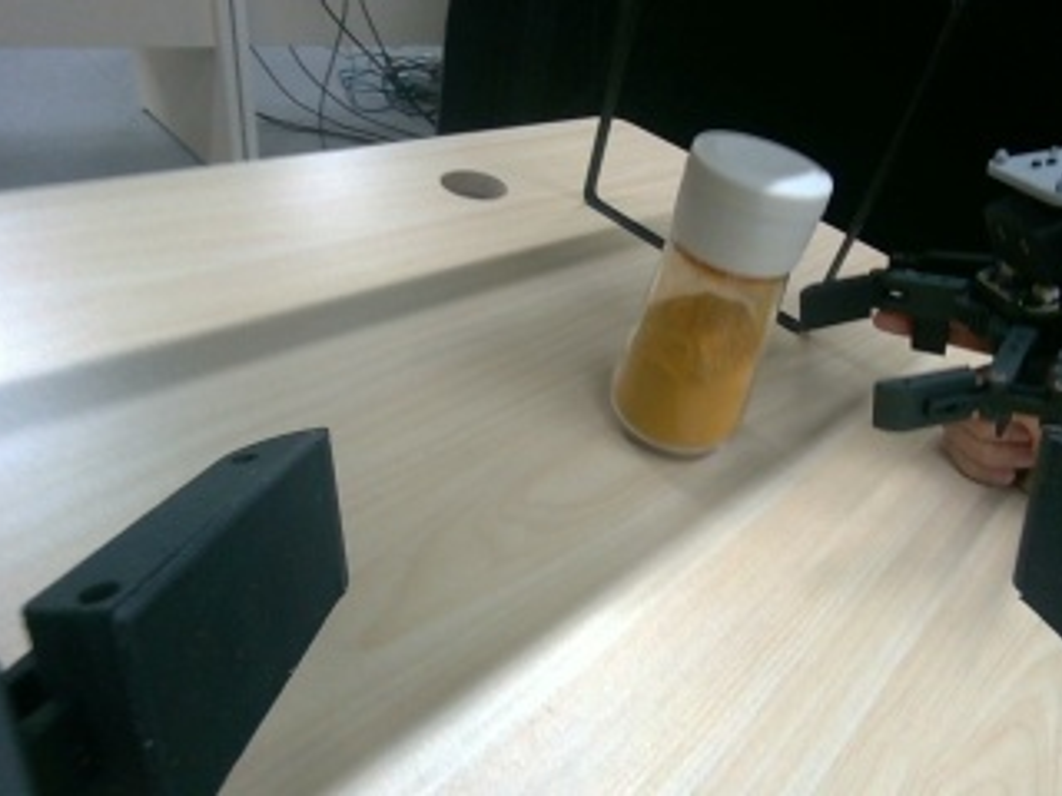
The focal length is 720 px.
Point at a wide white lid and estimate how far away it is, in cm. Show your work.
Position in the image: (751, 200)
Edge pixels: (683, 183), (815, 228)
Size in the image = √((815 - 683)² + (228 - 183)²) = 139 px
True size ≈ 5.4 cm
Distance = focal length · true size / size in the image = 720 · 5.4 / 139 = 28.0 cm
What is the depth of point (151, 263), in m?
0.363
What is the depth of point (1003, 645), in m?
0.298
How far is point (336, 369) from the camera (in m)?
0.334
